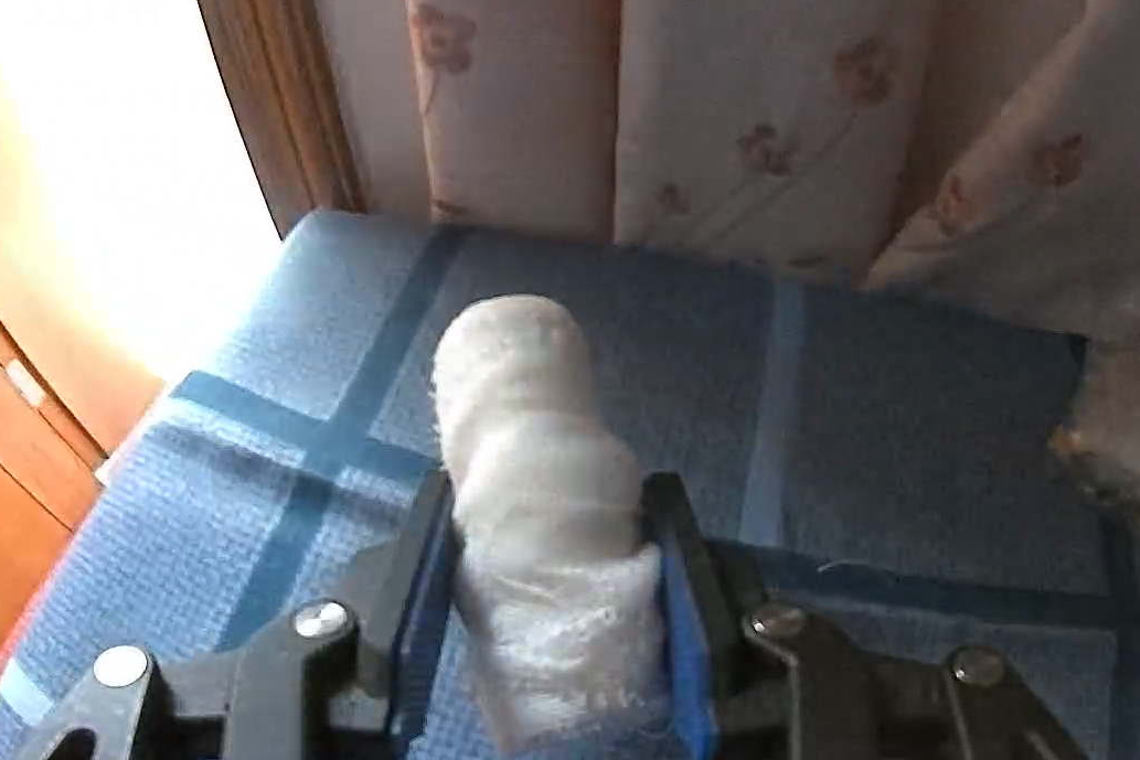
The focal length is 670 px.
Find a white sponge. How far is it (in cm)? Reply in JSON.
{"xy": [558, 577], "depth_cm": 9.0}
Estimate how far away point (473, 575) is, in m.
0.09
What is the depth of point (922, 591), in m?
0.12
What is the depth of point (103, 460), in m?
0.97
